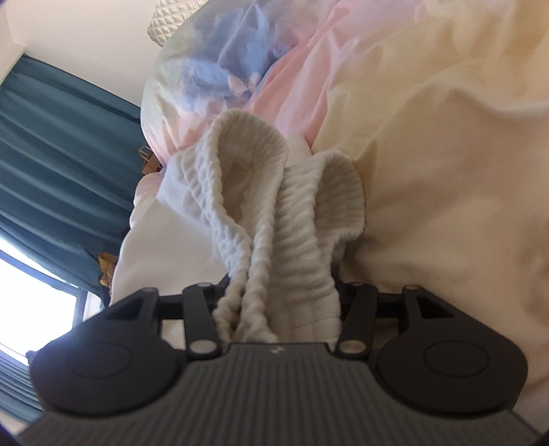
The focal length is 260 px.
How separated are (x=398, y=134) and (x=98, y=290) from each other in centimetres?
200.5

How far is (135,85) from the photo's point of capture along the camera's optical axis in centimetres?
150.3

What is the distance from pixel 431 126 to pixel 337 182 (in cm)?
5.9

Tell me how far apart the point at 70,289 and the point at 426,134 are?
2476mm

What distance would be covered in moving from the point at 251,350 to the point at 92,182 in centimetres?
213.5

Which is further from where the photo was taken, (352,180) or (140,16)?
(140,16)

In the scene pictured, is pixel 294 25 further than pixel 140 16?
No

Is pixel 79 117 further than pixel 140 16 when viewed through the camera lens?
Yes

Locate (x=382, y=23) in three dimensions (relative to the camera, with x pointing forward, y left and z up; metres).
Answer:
(0.175, -0.096, 0.179)

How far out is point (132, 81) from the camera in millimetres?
1455

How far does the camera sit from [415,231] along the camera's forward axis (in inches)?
4.38

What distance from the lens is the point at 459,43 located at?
0.359ft

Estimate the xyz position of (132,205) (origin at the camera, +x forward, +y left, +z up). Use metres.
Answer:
(1.774, 1.164, 0.077)

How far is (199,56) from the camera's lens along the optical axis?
0.412 meters

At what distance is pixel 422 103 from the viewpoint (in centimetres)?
11.4

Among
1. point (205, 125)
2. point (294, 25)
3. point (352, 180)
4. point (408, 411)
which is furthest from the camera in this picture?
point (205, 125)

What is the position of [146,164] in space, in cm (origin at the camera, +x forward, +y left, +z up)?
(162.0, 94.9, 36.1)

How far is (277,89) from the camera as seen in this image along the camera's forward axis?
30.4cm

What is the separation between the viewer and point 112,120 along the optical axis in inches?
66.23

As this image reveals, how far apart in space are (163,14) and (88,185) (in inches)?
56.60

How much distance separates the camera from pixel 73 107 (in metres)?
1.449

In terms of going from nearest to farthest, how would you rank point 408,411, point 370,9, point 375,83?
1. point 408,411
2. point 375,83
3. point 370,9

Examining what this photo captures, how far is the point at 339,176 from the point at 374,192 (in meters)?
0.027
